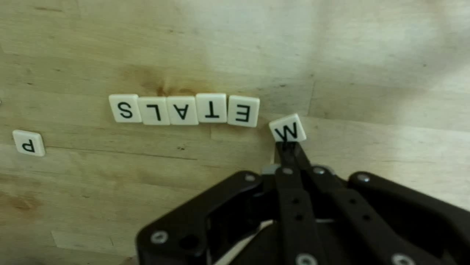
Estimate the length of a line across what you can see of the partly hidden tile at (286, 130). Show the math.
Real size ≈ 1.9 cm
Opposite edges: (273, 136), (302, 125)
Size in the image = sqrt((302 - 273)^2 + (136 - 125)^2) = 31 px
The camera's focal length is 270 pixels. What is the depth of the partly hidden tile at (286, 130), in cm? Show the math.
Distance = focal length * real size / size in the image = 270 * 1.9 / 31 = 16.5 cm
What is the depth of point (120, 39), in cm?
15.6
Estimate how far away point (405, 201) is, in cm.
10.4
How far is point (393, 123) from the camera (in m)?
0.164
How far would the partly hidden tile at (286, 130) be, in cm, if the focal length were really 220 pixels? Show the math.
Distance = focal length * real size / size in the image = 220 * 1.9 / 31 = 13.5 cm
